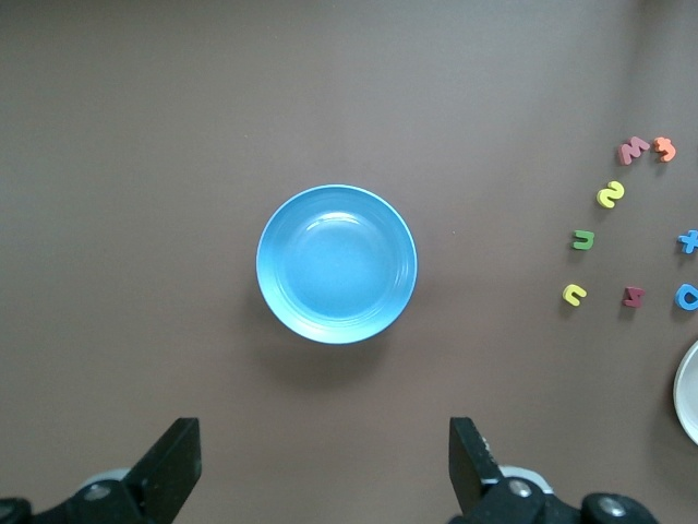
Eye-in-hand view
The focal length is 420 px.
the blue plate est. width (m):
0.197
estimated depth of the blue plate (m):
0.537
